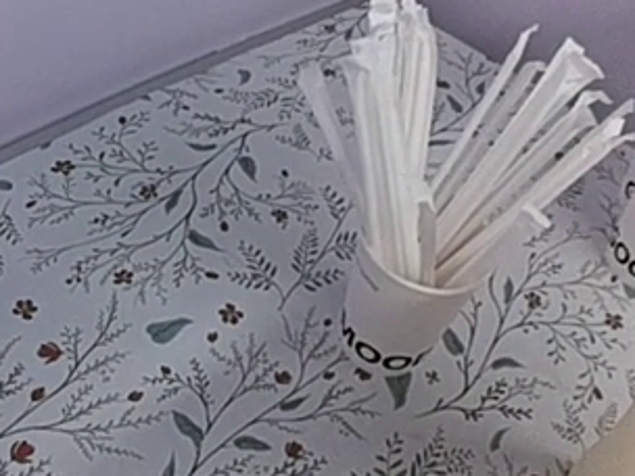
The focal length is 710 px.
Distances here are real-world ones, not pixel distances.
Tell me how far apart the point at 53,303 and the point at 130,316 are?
0.054 metres

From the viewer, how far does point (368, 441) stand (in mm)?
444

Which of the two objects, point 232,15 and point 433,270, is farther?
point 232,15

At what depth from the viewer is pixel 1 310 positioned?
0.451 meters

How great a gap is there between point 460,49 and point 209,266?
0.457 m

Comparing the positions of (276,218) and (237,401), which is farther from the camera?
(276,218)

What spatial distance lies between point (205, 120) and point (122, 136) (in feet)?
0.263

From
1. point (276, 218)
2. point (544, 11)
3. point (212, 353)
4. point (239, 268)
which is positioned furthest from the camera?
point (544, 11)

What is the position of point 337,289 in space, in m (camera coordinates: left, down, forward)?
(-0.015, 0.038, 0.526)

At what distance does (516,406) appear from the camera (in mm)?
484

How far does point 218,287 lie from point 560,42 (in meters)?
0.543

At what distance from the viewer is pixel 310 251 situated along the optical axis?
547mm

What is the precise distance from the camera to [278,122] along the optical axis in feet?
2.130

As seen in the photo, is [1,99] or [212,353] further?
[1,99]

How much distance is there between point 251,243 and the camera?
54.1 cm

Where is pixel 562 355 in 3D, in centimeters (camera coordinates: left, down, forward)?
(-18.9, 9.2, 52.3)

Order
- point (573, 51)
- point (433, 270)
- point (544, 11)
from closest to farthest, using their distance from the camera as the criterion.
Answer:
point (573, 51) < point (433, 270) < point (544, 11)

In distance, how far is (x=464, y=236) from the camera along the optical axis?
0.426 metres

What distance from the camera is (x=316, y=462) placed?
427 mm

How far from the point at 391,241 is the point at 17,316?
254mm

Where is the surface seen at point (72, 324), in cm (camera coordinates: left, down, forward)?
(16.3, 6.0, 45.6)

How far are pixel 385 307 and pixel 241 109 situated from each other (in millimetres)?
301

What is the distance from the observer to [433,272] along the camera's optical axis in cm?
43.5
